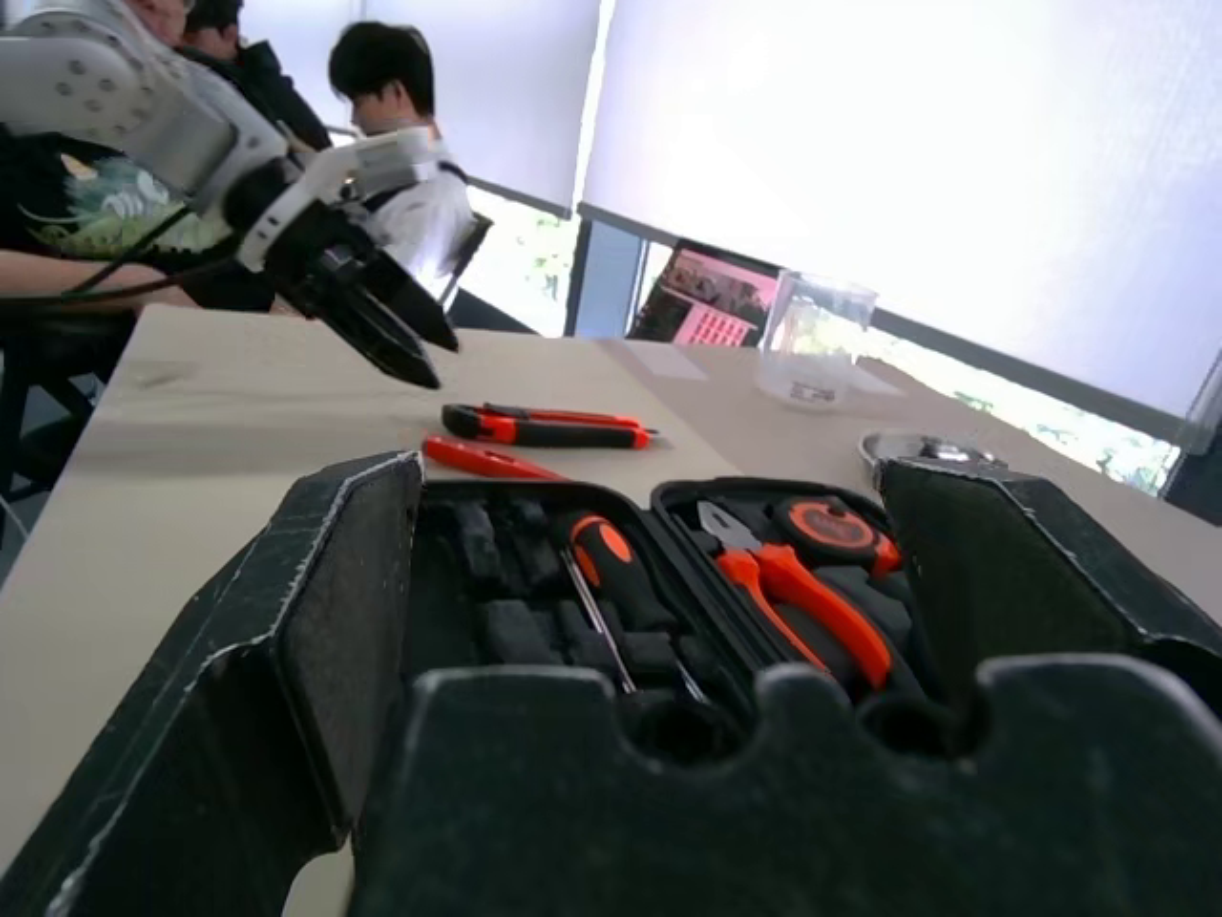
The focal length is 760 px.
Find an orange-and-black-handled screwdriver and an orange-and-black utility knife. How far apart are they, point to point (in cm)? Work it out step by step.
Orange-and-black-handled screwdriver: pixel (604, 554), depth ≈ 33.6 cm
Orange-and-black utility knife: pixel (489, 425), depth ≈ 48.1 cm
Gap across the image ≈ 9.6 cm
Depth gap = 48.1 - 33.6 = 14.5 cm
Total distance = sqrt(gap across the image^2 + depth gap^2) = sqrt(9.6^2 + 14.5^2) = 17.4 cm
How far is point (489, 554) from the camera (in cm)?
32.8
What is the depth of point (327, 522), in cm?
6.8
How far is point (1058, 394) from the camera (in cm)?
81.1
